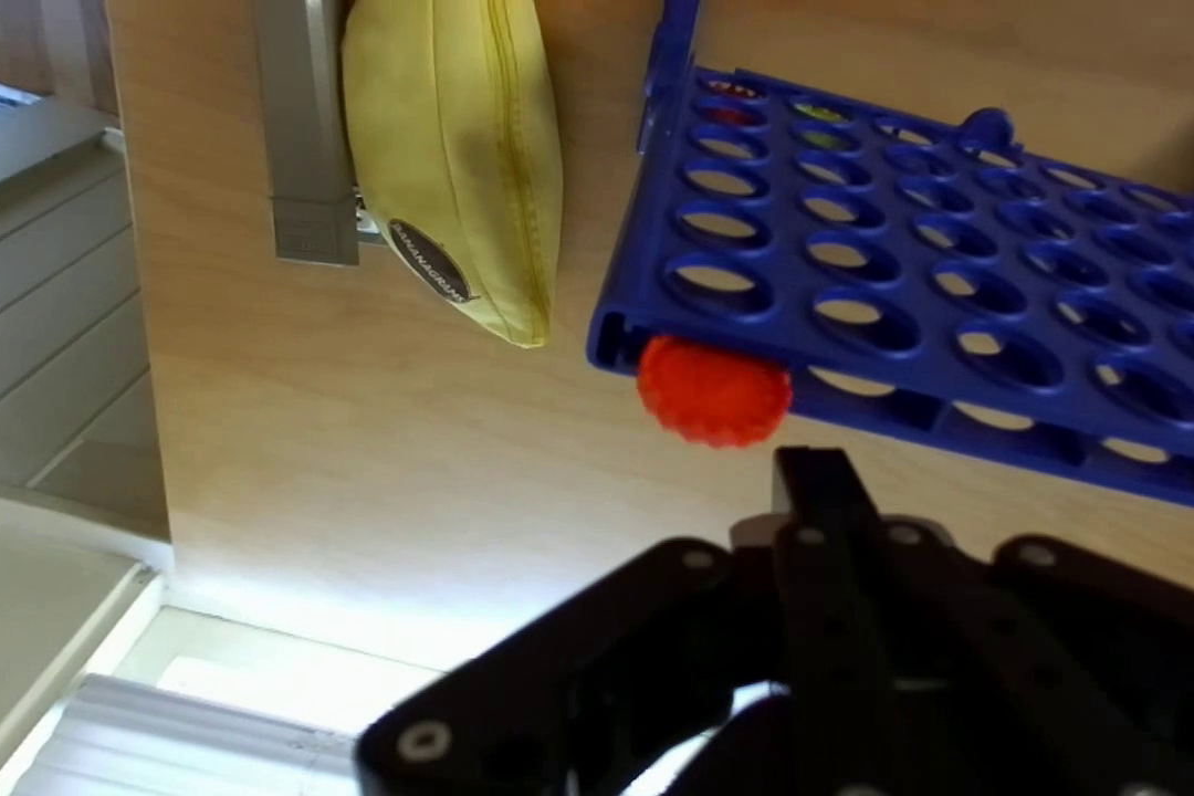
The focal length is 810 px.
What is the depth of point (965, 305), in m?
0.196
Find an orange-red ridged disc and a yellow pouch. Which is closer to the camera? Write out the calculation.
Orange-red ridged disc: pixel (714, 394), depth ≈ 16.3 cm
Yellow pouch: pixel (453, 166), depth ≈ 36.8 cm
Comparison: 16.3 < 36.8
Answer: orange-red ridged disc
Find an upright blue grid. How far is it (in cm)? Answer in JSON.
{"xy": [908, 265], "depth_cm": 20.6}
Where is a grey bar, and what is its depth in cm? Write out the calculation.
Location: (312, 133)
Endpoints: (265, 136), (343, 130)
Span in the image = √((343 − 265)² + (136 − 130)²) = 78 px
True span ≈ 3.4 cm
Depth = focal length × true span / span in the image = 810 × 3.4 / 78 = 35.3 cm
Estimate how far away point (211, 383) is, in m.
0.512
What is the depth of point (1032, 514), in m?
0.514
